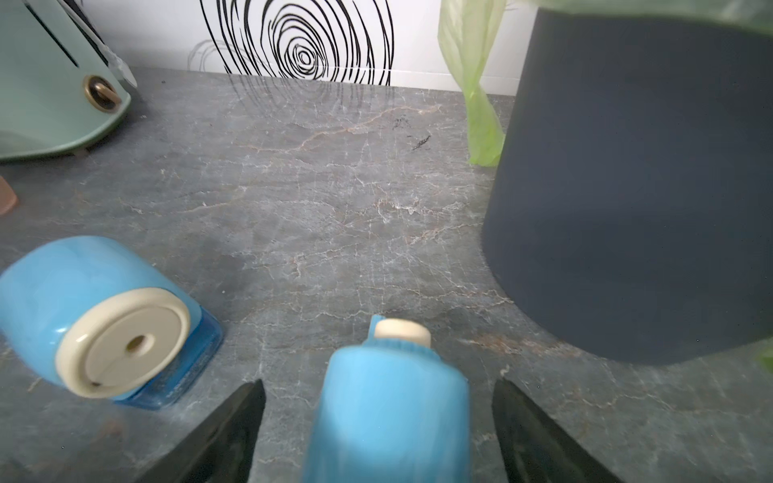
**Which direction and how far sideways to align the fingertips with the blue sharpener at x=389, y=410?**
Right by 0.3 cm

